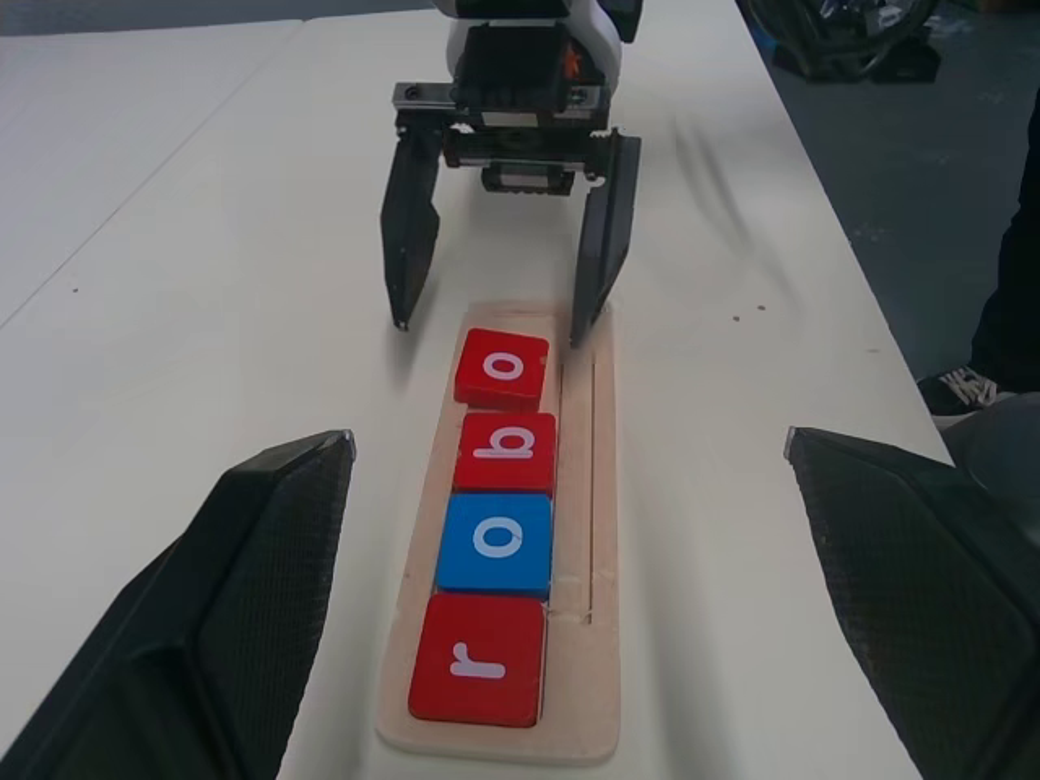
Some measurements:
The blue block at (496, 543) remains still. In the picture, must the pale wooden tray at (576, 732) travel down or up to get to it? up
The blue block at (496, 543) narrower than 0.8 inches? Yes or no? No.
